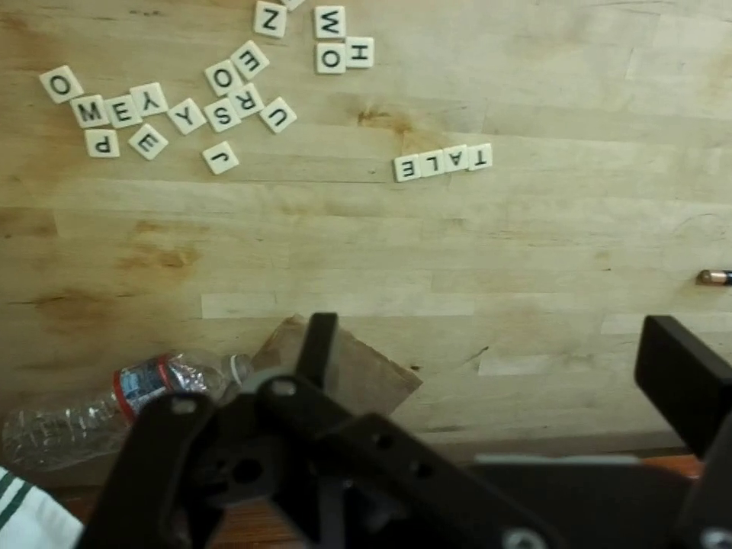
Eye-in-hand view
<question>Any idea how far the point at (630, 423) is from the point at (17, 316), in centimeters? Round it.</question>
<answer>60cm</answer>
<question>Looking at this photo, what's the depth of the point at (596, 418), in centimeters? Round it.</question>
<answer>59cm</answer>
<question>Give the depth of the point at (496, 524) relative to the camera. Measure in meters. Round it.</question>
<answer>0.07m</answer>
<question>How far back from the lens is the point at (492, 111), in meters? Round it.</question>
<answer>0.41m</answer>
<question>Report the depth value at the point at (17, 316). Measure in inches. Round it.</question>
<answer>17in</answer>
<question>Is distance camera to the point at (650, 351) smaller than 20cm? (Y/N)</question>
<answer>Y</answer>
